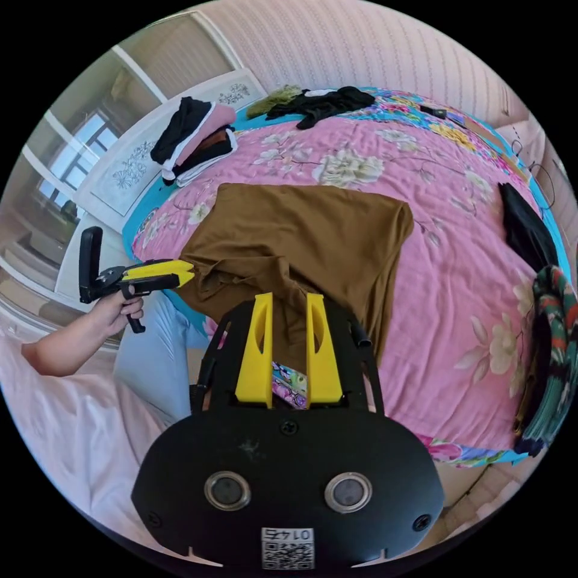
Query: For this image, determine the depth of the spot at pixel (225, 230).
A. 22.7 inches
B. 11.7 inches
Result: B. 11.7 inches
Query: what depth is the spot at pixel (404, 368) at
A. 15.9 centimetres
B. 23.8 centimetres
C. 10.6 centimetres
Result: A. 15.9 centimetres
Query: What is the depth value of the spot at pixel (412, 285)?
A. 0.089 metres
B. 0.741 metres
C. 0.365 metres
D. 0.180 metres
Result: D. 0.180 metres
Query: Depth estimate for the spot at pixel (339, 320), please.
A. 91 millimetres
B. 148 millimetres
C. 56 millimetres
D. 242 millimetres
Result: A. 91 millimetres
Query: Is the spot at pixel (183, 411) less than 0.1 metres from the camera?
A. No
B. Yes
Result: A. No
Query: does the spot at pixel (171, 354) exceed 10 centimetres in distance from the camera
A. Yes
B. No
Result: A. Yes
